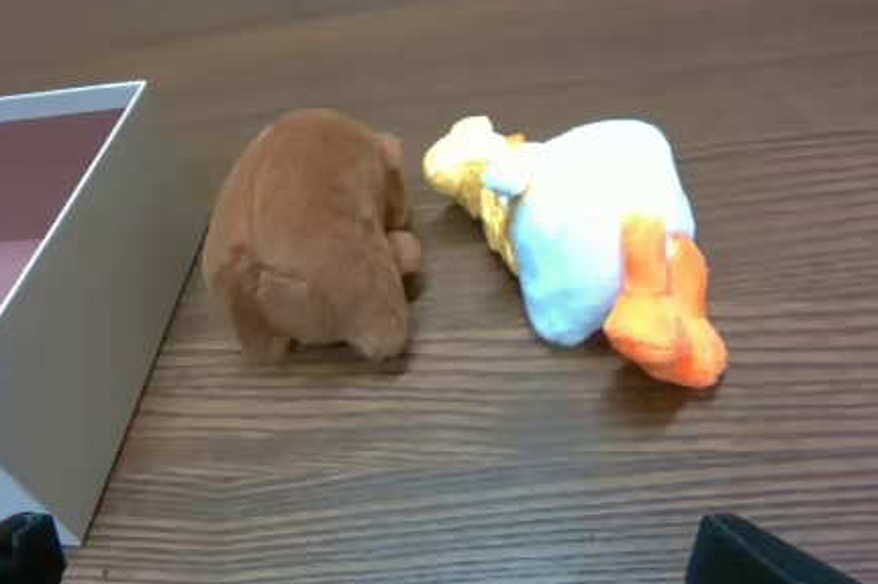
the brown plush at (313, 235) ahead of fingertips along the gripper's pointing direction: 0.171 m
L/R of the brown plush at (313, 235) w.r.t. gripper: left
